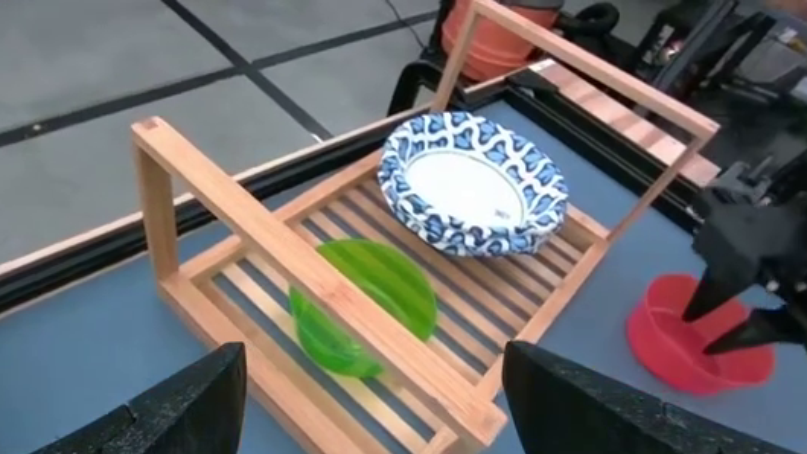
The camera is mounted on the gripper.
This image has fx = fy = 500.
**Question:** Teleop here — fingers closer to the red bowl at x=667, y=340 or the green bowl at x=373, y=264?
**Answer:** the green bowl

